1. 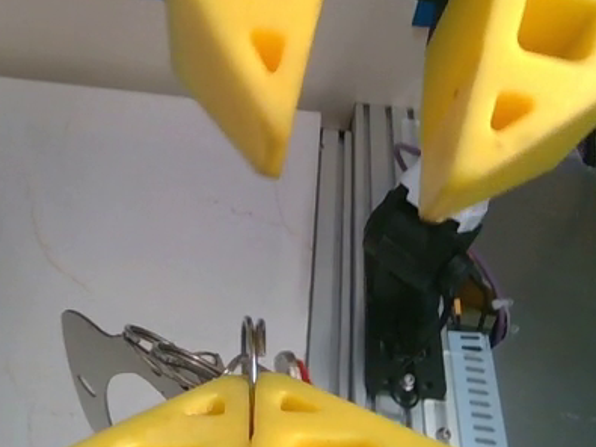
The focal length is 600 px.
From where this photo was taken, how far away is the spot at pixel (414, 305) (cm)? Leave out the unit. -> 54.2
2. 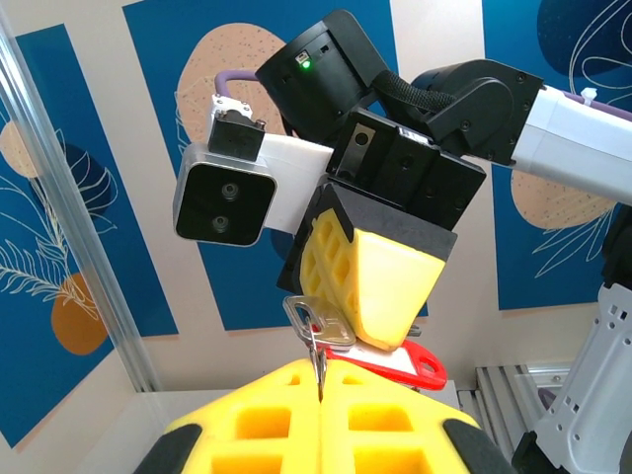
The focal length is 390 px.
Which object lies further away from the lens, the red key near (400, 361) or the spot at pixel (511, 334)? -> spot at pixel (511, 334)
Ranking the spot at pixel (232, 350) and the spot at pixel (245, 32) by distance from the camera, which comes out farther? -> spot at pixel (232, 350)
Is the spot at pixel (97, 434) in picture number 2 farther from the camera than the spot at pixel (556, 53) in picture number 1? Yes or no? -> Yes.
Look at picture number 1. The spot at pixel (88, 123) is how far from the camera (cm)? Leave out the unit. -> 73.3
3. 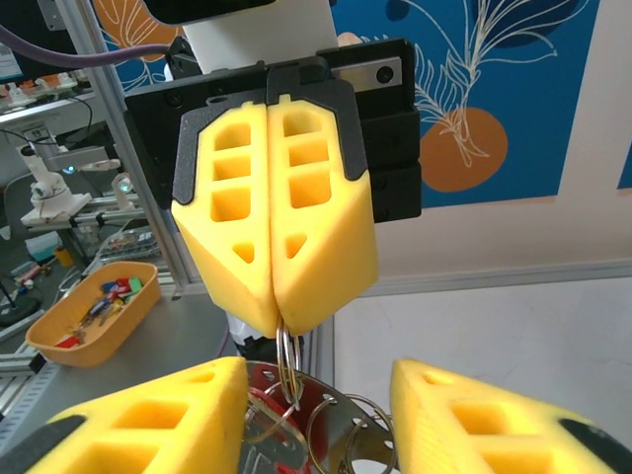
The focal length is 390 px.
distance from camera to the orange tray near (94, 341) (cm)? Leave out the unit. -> 67.0
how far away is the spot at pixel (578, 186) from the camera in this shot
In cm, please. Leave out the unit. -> 73.4
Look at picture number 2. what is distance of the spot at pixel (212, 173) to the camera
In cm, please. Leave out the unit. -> 17.0
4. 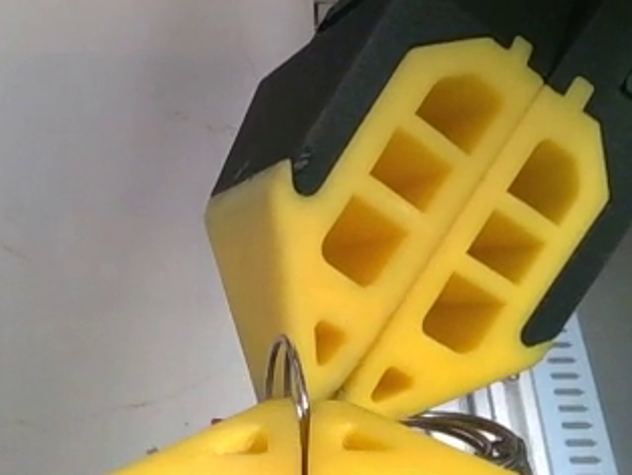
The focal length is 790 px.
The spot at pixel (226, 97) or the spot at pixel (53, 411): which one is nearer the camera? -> spot at pixel (53, 411)
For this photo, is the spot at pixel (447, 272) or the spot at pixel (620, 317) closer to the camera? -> spot at pixel (447, 272)
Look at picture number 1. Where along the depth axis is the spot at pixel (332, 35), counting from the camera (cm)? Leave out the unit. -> 74.0
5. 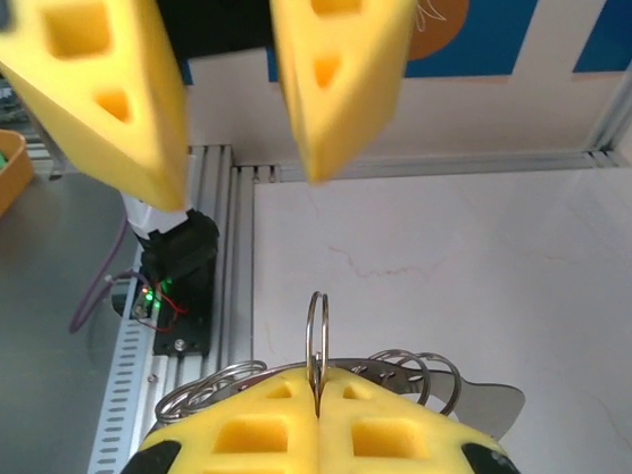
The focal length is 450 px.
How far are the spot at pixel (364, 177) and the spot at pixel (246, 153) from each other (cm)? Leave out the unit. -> 22.8
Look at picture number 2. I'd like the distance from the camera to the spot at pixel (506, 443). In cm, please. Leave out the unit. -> 59.8
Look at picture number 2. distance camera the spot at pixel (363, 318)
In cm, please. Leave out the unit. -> 12.5
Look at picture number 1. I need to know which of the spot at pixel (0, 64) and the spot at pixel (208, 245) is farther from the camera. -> spot at pixel (0, 64)
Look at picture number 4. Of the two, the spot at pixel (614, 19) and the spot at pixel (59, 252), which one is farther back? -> spot at pixel (59, 252)
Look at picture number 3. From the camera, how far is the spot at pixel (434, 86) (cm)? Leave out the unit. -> 64.3
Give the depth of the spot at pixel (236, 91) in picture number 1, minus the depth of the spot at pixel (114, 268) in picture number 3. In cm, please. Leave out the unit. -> -78.6
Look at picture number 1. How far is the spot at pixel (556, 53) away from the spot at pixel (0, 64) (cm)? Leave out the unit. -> 86.7
